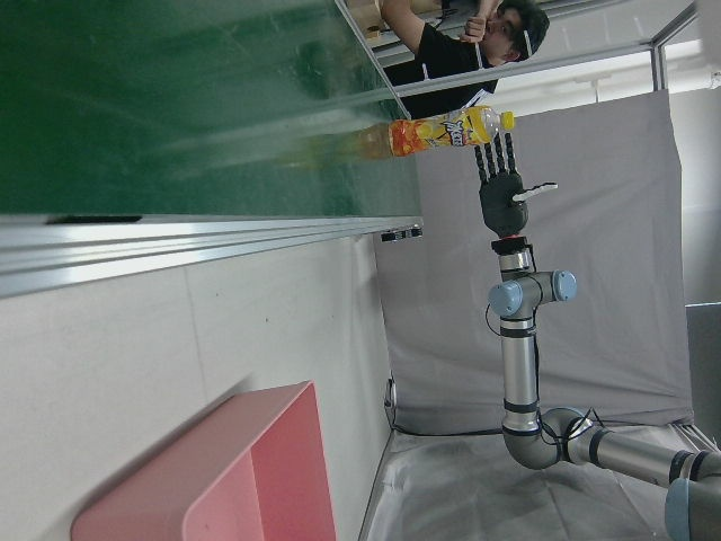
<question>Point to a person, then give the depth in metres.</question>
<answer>451,45, 1.80 metres</answer>
